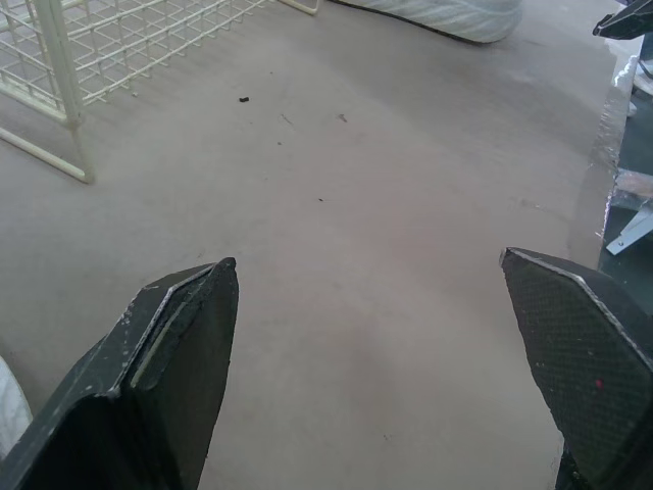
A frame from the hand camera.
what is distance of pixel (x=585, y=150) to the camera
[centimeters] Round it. About 30 cm.
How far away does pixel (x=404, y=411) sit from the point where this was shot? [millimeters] About 139 mm.
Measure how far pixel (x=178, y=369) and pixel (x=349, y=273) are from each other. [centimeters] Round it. About 11 cm.
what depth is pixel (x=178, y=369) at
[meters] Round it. About 0.06 m.
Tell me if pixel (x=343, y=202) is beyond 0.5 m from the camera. No.
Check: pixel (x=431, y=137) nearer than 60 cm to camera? Yes.
